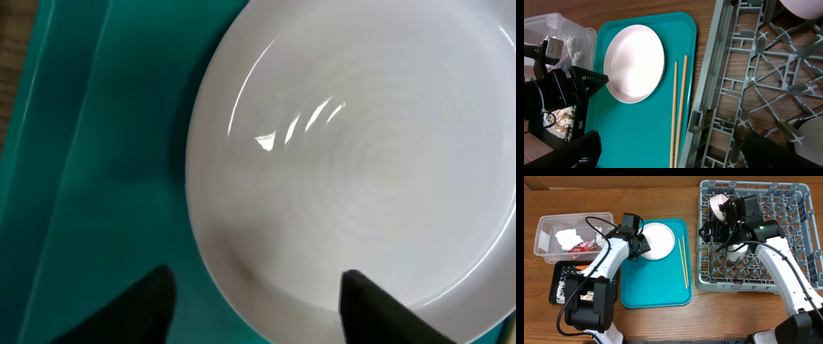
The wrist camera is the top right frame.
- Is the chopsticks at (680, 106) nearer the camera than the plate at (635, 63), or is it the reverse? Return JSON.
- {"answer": "chopsticks"}
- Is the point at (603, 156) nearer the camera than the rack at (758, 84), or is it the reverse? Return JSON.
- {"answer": "rack at (758, 84)"}
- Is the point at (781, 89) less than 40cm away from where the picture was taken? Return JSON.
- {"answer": true}
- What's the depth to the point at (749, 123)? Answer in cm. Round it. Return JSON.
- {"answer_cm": 25}
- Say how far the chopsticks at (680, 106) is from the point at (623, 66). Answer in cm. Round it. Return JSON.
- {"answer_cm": 18}
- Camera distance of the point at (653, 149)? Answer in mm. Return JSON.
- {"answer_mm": 333}
